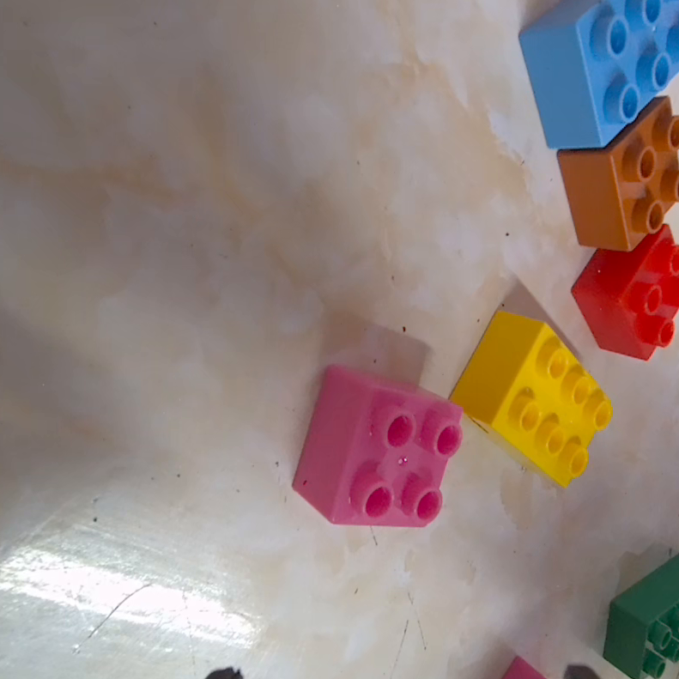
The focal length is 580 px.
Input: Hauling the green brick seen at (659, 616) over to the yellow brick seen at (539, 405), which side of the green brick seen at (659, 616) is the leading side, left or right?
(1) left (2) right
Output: (1)
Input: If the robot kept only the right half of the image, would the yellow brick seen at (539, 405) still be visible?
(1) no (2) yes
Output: (2)
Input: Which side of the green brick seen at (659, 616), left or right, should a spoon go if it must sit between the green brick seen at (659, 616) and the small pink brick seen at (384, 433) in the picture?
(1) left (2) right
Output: (1)
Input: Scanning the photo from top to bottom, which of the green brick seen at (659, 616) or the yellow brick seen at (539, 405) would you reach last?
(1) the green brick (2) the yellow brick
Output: (1)
